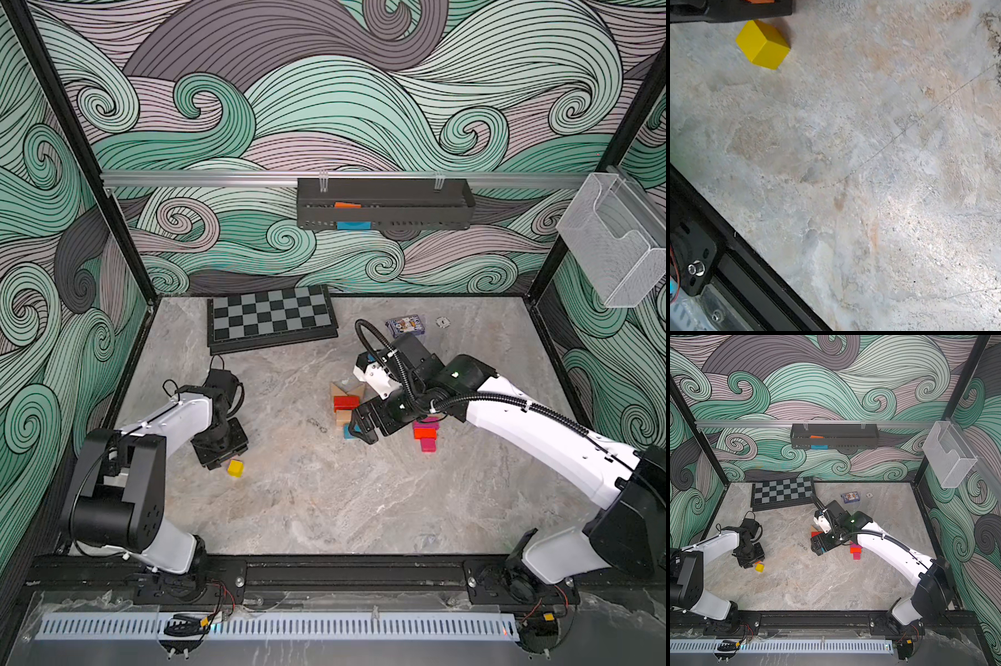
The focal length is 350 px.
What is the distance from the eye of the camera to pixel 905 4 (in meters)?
0.282

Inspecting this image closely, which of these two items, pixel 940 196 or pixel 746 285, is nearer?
pixel 940 196

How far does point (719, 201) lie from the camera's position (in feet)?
1.319

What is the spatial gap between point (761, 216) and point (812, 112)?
10.6cm

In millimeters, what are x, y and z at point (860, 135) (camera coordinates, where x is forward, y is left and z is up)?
(306, -22, 24)

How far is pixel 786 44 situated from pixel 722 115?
0.094m

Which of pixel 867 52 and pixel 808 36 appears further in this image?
pixel 808 36

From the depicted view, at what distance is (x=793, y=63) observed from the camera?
34.5 cm

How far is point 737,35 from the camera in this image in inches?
15.07

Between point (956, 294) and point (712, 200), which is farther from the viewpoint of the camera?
point (712, 200)

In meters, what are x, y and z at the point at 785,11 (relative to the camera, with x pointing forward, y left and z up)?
(0.336, 0.035, 0.119)

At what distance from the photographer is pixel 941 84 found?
263 millimetres

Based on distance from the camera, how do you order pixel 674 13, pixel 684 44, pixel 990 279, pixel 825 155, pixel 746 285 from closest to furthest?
pixel 990 279 < pixel 674 13 < pixel 825 155 < pixel 746 285 < pixel 684 44

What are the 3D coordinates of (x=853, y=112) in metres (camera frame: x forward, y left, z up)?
(0.310, -0.017, 0.041)

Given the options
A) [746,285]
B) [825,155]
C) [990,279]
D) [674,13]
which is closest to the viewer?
[990,279]

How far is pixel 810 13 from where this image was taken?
13.18 inches

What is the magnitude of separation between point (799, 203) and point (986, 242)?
17.3cm

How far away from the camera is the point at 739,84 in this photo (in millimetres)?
382

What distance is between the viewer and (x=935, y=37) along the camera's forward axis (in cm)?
26.6

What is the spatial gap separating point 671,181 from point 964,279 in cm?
31.5

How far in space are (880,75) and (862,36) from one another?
0.035m

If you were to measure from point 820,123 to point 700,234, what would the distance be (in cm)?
16.6

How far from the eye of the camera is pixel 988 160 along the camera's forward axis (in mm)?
240
